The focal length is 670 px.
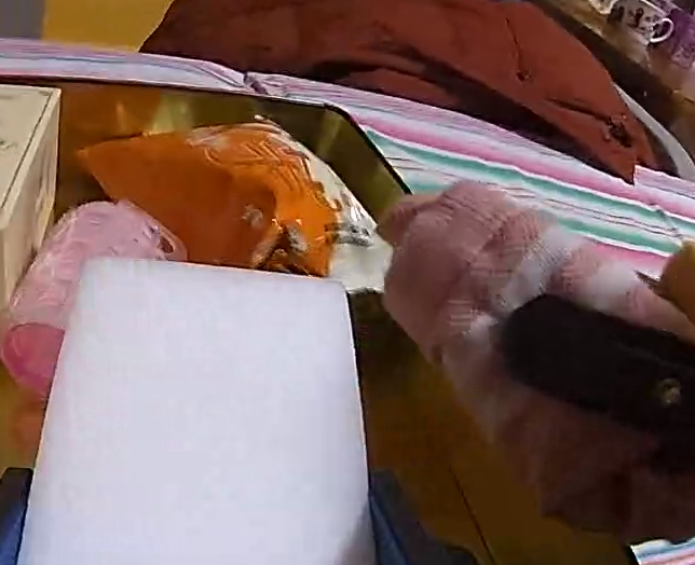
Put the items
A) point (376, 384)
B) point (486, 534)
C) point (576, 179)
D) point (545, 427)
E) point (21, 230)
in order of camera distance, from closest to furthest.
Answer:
point (545, 427) < point (21, 230) < point (486, 534) < point (376, 384) < point (576, 179)

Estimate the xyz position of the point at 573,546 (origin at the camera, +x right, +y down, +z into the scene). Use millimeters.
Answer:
(67, 72, 171)

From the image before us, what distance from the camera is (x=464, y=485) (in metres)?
0.214

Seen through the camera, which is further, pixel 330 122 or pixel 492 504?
pixel 330 122

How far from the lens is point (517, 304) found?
13.9cm

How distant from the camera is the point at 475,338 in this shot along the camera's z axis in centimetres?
14.3

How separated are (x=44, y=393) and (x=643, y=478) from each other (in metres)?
0.150

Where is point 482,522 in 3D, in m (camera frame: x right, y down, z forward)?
(0.047, 0.076, 0.203)

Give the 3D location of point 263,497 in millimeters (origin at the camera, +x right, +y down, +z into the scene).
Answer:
(-13, 35, 102)

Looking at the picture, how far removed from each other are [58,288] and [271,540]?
0.340 feet

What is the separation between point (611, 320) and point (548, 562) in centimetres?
9.0

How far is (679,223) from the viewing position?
1.770 feet

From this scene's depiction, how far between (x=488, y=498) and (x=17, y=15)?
85.5 cm

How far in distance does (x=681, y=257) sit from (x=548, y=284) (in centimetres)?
32.7

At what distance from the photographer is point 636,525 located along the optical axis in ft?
0.404

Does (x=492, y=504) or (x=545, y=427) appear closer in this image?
(x=545, y=427)

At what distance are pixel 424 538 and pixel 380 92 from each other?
43.3 cm

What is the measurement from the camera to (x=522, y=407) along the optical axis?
137 millimetres

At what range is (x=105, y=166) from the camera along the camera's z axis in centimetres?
23.2

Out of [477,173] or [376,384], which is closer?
[376,384]

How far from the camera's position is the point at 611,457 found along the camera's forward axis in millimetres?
125

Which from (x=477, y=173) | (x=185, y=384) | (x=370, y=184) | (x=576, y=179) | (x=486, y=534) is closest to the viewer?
(x=185, y=384)

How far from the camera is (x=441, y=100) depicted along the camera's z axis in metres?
0.506
